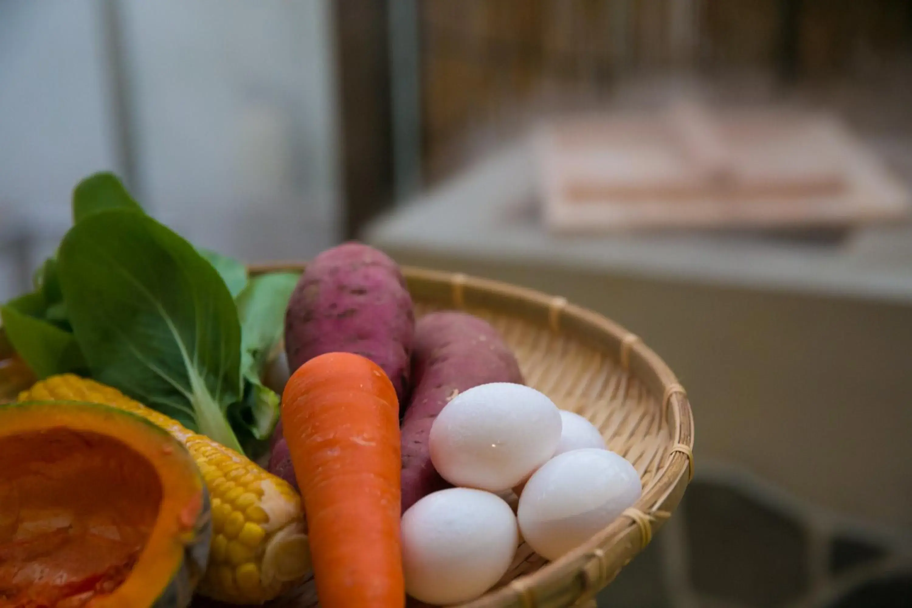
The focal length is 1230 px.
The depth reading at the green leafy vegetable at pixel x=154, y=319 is 61.9 cm.
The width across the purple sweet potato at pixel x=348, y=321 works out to 6.4 cm.
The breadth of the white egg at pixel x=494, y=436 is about 4.5 cm.
